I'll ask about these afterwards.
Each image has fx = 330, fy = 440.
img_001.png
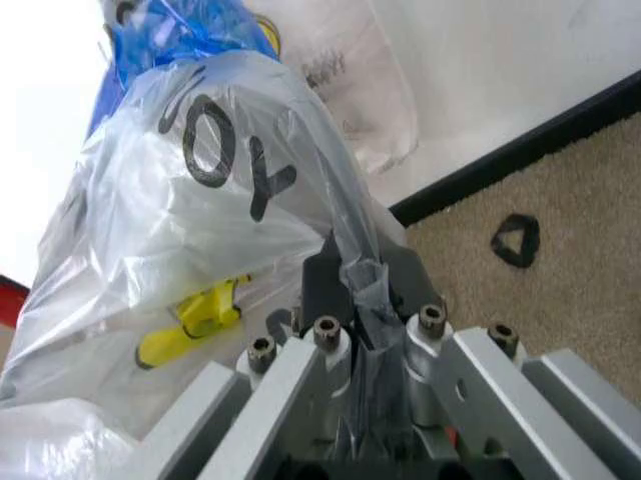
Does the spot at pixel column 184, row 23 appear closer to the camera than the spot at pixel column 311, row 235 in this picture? no
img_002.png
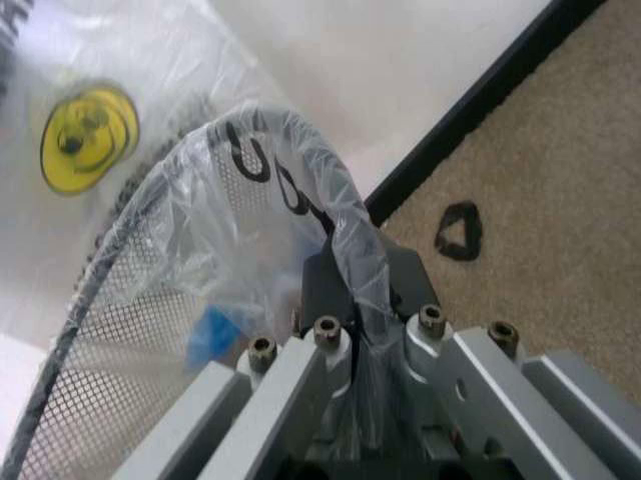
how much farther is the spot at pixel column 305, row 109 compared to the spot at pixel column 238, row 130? roughly 22.8 centimetres
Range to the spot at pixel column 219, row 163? roughly 16.9 centimetres
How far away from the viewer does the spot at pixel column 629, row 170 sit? roughly 33.5 centimetres
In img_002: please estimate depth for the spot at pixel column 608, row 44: roughly 38.7 centimetres
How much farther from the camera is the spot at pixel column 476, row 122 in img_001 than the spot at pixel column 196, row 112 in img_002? 17.2 centimetres
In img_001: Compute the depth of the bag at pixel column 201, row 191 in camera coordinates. roughly 13.4 centimetres
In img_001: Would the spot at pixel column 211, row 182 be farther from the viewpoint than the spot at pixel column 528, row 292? no
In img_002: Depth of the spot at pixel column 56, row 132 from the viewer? roughly 31.3 centimetres
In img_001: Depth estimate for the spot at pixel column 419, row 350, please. roughly 8.7 centimetres
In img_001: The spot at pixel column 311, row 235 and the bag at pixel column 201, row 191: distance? roughly 4.8 centimetres
